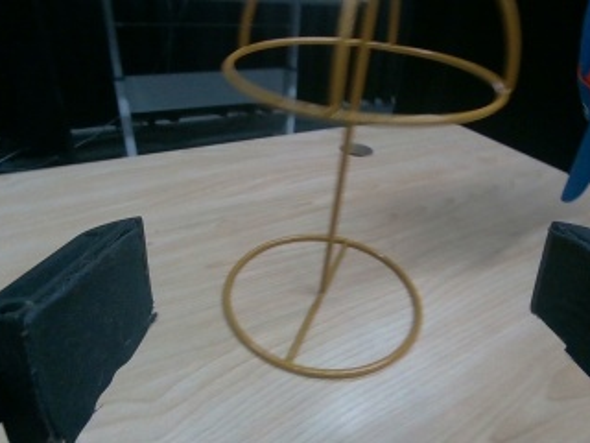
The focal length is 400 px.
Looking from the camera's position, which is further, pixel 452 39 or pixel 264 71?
pixel 264 71

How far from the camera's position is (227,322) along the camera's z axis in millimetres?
303

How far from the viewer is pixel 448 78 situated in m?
1.53

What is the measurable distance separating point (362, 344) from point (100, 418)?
0.574 ft

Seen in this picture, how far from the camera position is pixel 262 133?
218.9 centimetres

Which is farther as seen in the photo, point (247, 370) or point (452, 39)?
point (452, 39)

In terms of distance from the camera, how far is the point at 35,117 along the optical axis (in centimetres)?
156.7

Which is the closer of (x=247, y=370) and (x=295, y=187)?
(x=247, y=370)

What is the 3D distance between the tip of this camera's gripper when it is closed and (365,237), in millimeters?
302

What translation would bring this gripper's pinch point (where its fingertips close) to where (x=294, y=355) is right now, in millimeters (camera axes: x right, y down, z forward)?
(-13, 85, 164)

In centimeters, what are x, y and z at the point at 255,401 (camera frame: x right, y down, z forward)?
(-2.5, 11.3, 25.0)

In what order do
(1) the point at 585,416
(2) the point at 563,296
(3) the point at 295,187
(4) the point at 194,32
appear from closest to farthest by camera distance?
(2) the point at 563,296
(1) the point at 585,416
(3) the point at 295,187
(4) the point at 194,32

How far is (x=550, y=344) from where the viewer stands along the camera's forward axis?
0.30m

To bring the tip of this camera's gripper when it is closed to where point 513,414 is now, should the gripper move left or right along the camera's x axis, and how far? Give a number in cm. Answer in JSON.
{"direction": "right", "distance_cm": 12.7}

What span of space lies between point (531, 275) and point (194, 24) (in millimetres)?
1828

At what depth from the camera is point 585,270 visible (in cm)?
7.7

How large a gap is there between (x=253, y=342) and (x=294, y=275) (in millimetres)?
83

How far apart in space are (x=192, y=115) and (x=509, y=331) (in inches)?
87.50

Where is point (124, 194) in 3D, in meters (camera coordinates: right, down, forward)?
(-0.190, -0.030, 0.451)

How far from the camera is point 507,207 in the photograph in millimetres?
479

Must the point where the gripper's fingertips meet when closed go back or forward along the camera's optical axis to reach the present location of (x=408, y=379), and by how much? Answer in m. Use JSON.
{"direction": "forward", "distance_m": 0.156}

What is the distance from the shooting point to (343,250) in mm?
385

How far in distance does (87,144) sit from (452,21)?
1.68 metres

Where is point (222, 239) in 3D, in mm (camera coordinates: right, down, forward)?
(-70, 17, 391)

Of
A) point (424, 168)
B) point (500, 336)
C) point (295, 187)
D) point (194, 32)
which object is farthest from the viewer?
point (194, 32)

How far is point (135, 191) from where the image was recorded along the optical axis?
1.510 feet
